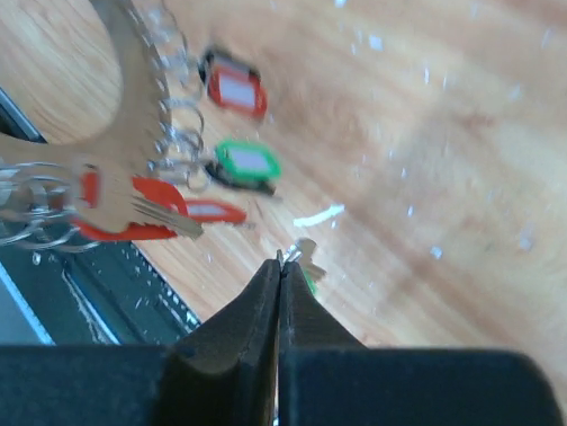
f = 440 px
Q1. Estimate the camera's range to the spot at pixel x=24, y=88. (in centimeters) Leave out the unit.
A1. 41.8

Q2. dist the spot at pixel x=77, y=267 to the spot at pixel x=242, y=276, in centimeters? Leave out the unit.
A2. 16.2

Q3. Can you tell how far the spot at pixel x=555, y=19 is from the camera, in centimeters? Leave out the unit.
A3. 20.9

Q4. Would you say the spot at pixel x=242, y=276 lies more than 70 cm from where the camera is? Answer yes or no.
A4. no

